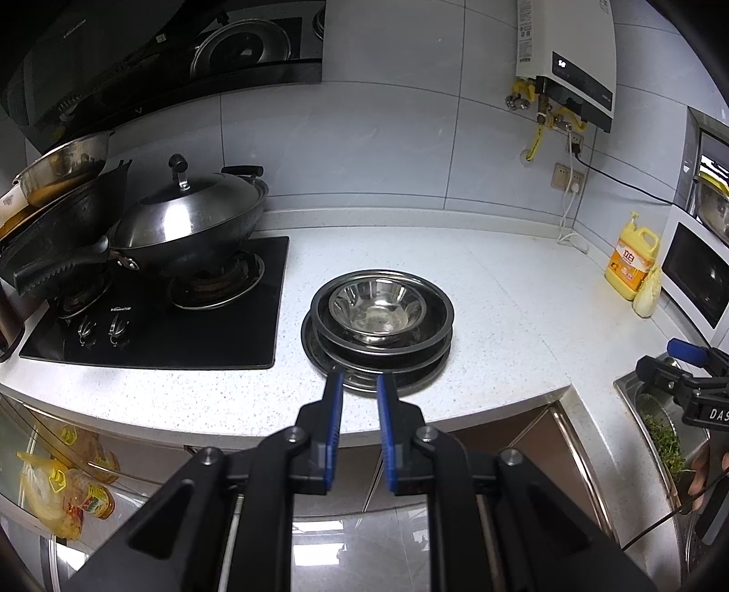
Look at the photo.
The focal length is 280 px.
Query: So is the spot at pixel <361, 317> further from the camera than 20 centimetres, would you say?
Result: yep
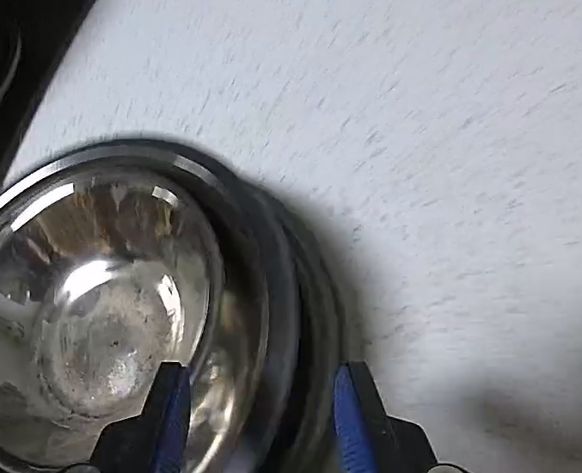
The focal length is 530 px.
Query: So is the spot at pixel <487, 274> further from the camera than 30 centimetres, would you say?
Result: nope
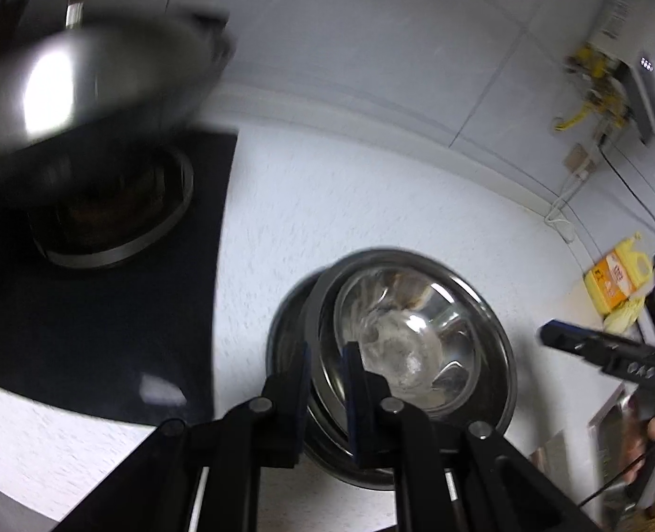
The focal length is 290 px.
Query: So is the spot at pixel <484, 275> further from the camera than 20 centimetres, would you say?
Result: yep
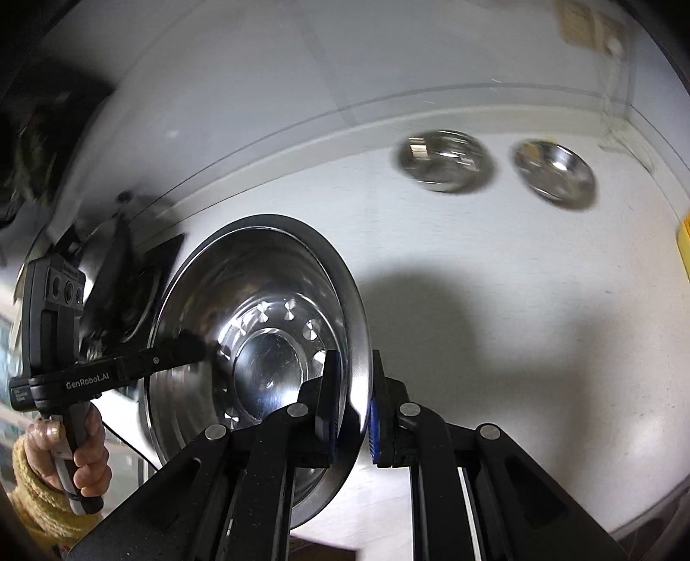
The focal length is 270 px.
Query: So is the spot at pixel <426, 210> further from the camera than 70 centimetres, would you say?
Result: nope
